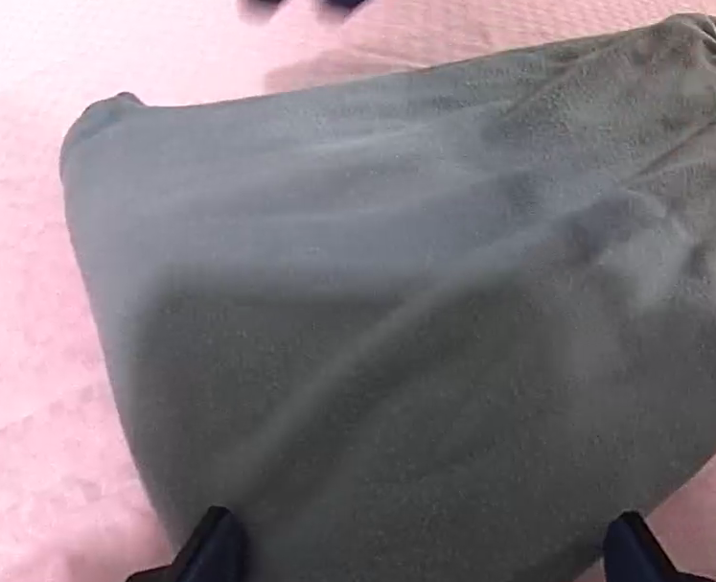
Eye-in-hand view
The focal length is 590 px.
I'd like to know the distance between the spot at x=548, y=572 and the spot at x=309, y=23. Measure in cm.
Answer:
about 24.1 cm
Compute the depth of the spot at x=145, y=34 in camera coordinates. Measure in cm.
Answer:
about 25.2 cm
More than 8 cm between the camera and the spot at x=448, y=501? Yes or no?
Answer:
yes
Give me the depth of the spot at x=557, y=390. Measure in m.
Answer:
about 0.129 m
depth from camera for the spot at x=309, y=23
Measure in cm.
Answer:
about 25.3 cm
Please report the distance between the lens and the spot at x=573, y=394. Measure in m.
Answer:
about 0.129 m
